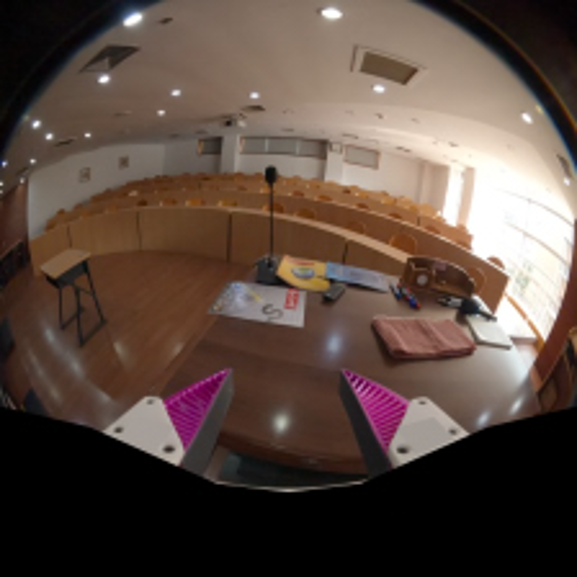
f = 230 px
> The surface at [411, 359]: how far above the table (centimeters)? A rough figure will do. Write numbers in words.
Zero centimetres.
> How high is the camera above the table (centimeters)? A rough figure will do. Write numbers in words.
Forty centimetres.
